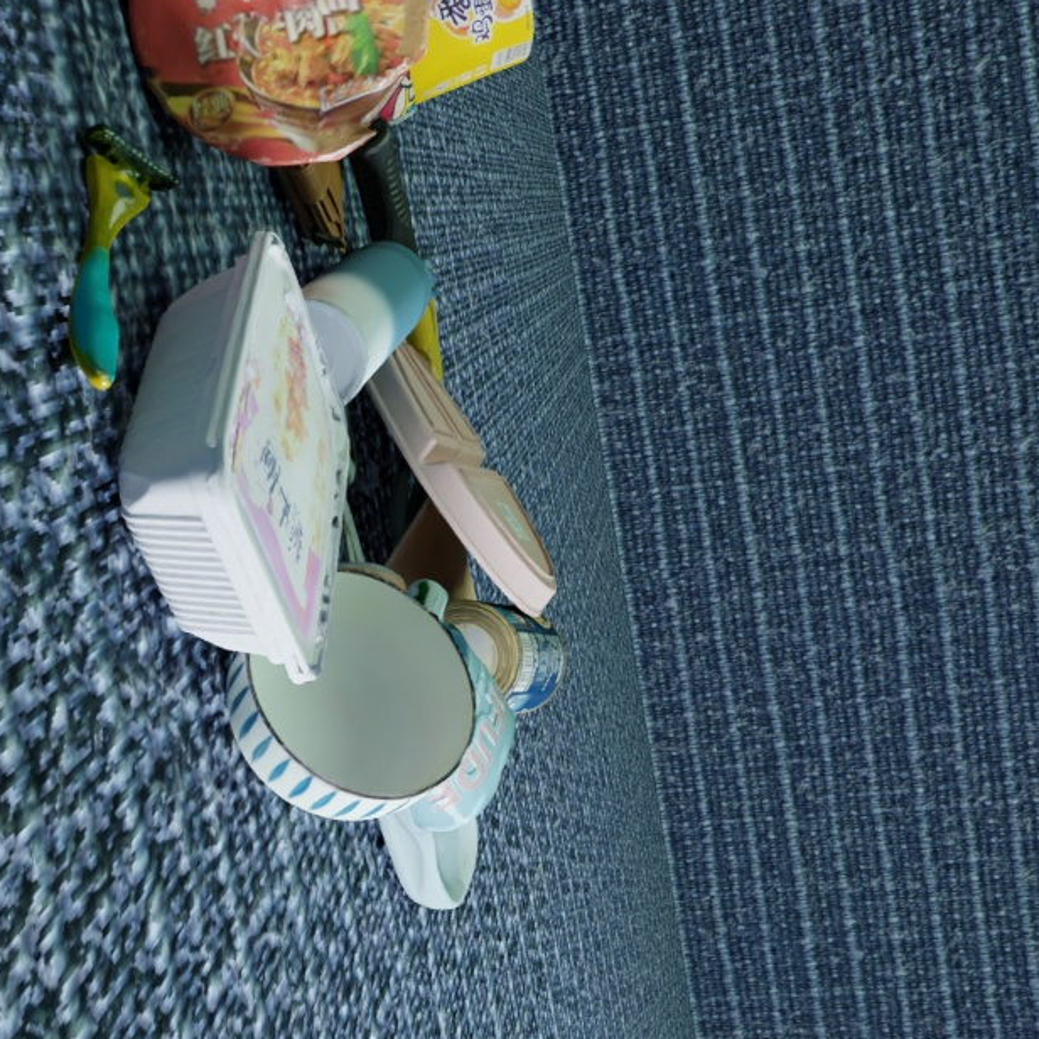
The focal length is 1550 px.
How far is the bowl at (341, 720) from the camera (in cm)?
72.0
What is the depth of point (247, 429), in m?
0.65
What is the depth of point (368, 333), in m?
0.87
